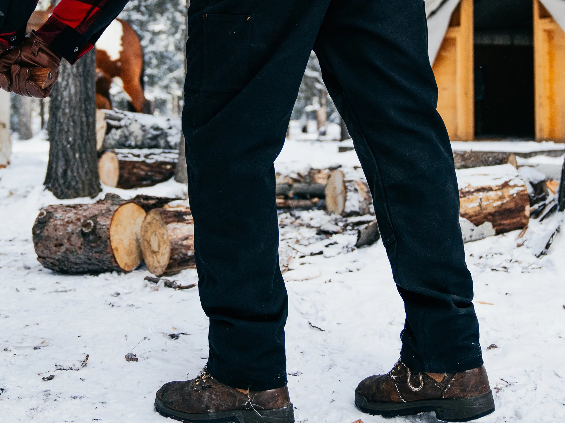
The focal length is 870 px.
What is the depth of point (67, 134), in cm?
462.4
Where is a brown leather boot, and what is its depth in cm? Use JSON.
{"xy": [224, 405], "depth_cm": 193.6}
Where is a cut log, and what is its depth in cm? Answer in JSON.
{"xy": [89, 236], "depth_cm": 312.9}
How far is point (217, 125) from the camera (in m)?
1.878
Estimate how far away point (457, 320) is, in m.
1.943
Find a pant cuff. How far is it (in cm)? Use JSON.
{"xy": [247, 379], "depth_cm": 192.0}
